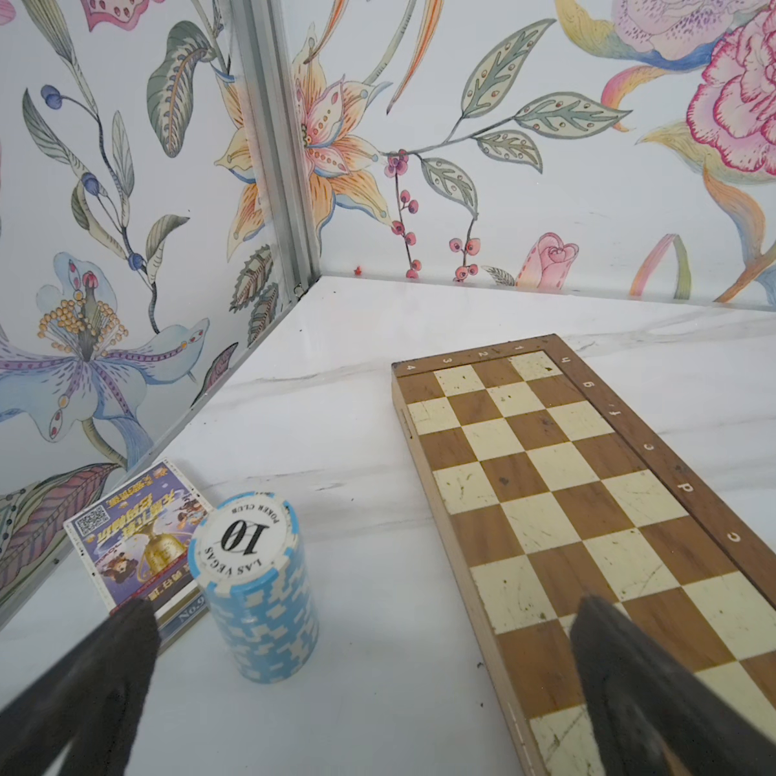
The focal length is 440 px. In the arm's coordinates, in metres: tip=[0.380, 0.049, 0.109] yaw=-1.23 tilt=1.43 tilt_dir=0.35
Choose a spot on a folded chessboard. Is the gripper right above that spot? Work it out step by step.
Folded chessboard: pixel (592, 524)
Going straight down, the gripper lands at: (390, 775)
Error right in the image ~ 0.093 m
Error up in the image ~ 0.072 m
Image right, in the arm's axes = (cos(yaw), sin(yaw)) = (cos(-1.23), sin(-1.23)) = (0.334, -0.942)
Image up, in the arm's axes = (-sin(yaw), cos(yaw)) = (0.942, 0.334)
Move = error right * image right + error up * image up = 0.093 * (0.334, -0.942) + 0.072 * (0.942, 0.334) = (0.099, -0.064) m
Goal = tip + move = (0.380, 0.049) + (0.099, -0.064) = (0.479, -0.015) m
Length of the move = sqrt(0.099**2 + (-0.064)**2) = 0.118 m
Lined up (within 0.02 m)? 0.118 >= 0.02, so no
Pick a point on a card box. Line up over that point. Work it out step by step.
Card box: pixel (139, 530)
Going straight down, the gripper lands at: (390, 775)
Error right in the image ~ -0.122 m
Error up in the image ~ 0.090 m
Image right, in the arm's axes = (cos(yaw), sin(yaw)) = (cos(-1.23), sin(-1.23)) = (0.334, -0.942)
Image up, in the arm's axes = (-sin(yaw), cos(yaw)) = (0.942, 0.334)
Move = error right * image right + error up * image up = -0.122 * (0.334, -0.942) + 0.090 * (0.942, 0.334) = (0.044, 0.145) m
Goal = tip + move = (0.380, 0.049) + (0.044, 0.145) = (0.424, 0.194) m
Length of the move = sqrt(0.044**2 + 0.145**2) = 0.152 m
Lined up before moving (within 0.02 m)? 0.152 >= 0.02, so no
